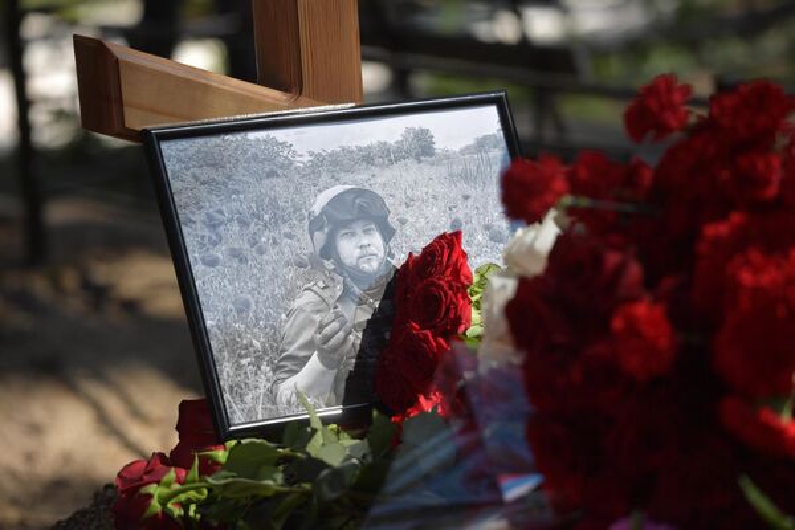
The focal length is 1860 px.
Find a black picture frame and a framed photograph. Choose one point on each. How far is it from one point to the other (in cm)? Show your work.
Black picture frame: pixel (268, 126), depth ≈ 163.6 cm
Framed photograph: pixel (317, 237), depth ≈ 162.1 cm
Gap across the image ≈ 10.7 cm
Depth gap = 163.6 - 162.1 = 1.5 cm
Total distance = sqrt(gap across the image^2 + depth gap^2) = sqrt(10.7^2 + 1.5^2) = 10.8 cm
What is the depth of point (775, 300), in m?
1.140
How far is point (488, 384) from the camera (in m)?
1.274
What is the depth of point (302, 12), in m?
1.732
